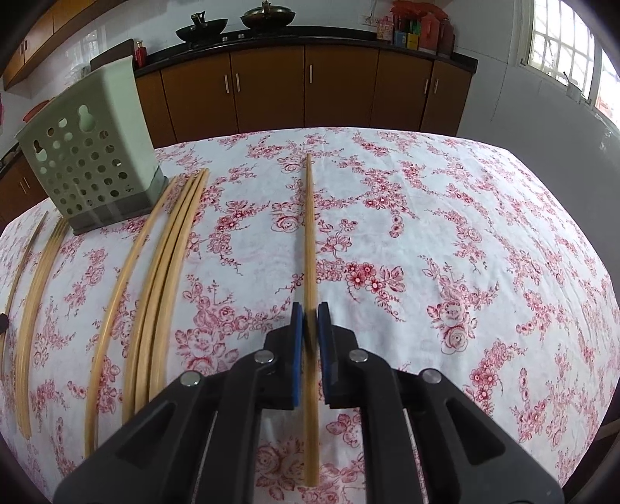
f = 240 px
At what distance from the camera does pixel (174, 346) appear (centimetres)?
11.2cm
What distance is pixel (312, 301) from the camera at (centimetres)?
13.2cm
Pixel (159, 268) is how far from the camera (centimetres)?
14.0cm
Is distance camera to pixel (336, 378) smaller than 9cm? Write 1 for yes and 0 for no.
1
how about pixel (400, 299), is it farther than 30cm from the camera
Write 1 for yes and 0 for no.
0
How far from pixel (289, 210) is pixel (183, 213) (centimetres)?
8.8cm
